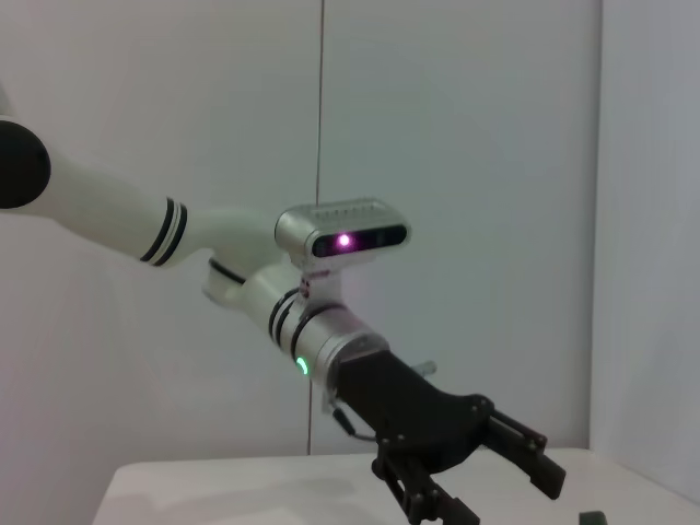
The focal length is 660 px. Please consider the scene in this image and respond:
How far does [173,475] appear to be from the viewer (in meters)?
0.74

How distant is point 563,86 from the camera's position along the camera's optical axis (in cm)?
88.1

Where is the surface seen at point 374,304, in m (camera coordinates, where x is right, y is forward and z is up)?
(0.022, 0.853, -0.053)

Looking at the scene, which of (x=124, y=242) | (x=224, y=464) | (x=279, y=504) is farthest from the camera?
(x=224, y=464)

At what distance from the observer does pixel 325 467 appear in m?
0.79

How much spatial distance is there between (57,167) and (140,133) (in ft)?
1.08

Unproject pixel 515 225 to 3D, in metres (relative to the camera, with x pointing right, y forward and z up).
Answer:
(0.211, 0.882, 0.051)

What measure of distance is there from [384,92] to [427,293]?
0.26 metres

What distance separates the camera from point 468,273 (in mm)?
875

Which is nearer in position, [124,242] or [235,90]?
[124,242]

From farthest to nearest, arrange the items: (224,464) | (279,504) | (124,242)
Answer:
(224,464) > (279,504) > (124,242)

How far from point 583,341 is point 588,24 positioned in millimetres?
424

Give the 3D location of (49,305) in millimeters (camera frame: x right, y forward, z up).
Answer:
(-356, 775, -48)

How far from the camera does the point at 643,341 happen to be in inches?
31.69

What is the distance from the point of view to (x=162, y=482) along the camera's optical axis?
2.338 ft

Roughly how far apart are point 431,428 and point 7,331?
56.4 centimetres

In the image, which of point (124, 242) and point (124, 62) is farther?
point (124, 62)

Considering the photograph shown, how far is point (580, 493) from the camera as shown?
738 mm

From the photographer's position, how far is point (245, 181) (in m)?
0.81

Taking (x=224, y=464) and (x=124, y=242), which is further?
(x=224, y=464)

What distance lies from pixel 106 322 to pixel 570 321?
599 millimetres

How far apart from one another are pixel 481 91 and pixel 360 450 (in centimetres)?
49.1

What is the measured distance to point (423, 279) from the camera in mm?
863
